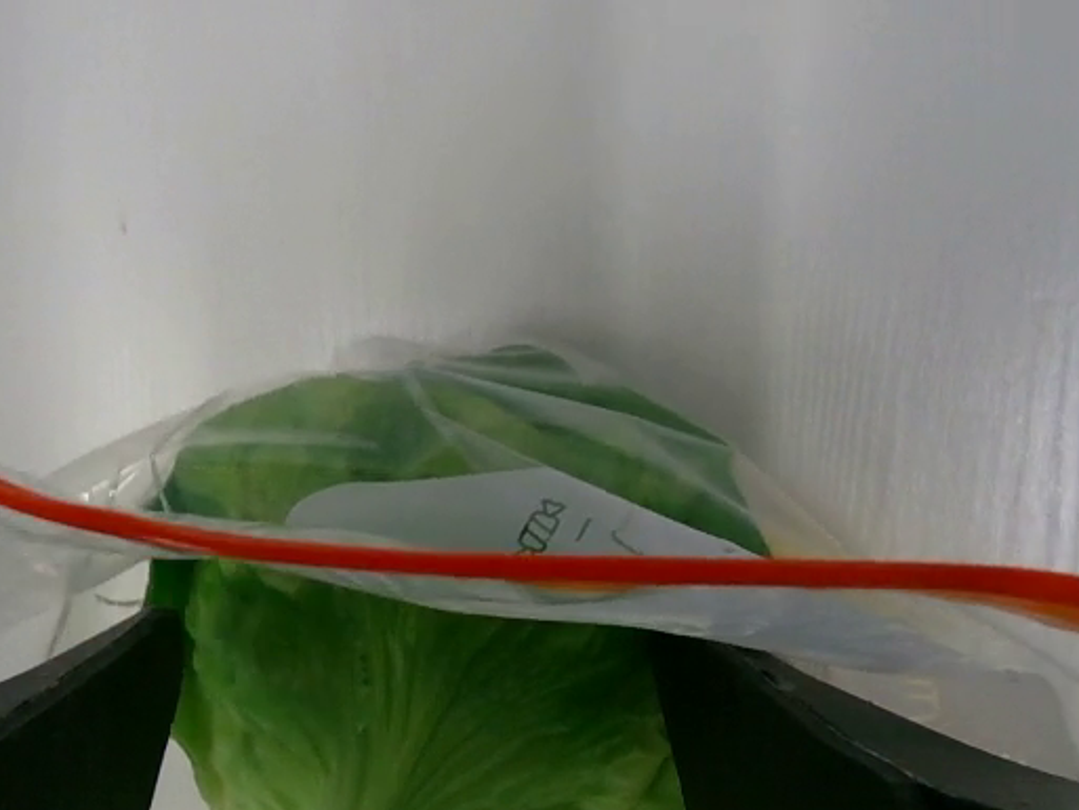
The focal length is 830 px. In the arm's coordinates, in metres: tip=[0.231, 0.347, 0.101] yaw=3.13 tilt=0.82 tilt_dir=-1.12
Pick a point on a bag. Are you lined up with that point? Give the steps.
Bag: at (430, 588)
Spot straight below the gripper: (416, 623)
Gap right in the image: about 0.013 m
Gap up in the image: about 0.013 m
Image right, in the arm's axes = (cos(yaw), sin(yaw)) = (cos(3.13), sin(3.13)) = (-1.000, 0.012)
Image up, in the arm's axes = (-sin(yaw), cos(yaw)) = (-0.012, -1.000)
Move = gap right * image right + gap up * image up = 0.013 * (-1.000, 0.012) + 0.013 * (-0.012, -1.000) = (-0.013, -0.013) m
Goal = tip + move = (0.231, 0.347) + (-0.013, -0.013) = (0.218, 0.334) m
Length of the move = sqrt((-0.013)^2 + (-0.013)^2) = 0.018 m
Lined up (within 0.02 m)? 0.018 < 0.02, so yes
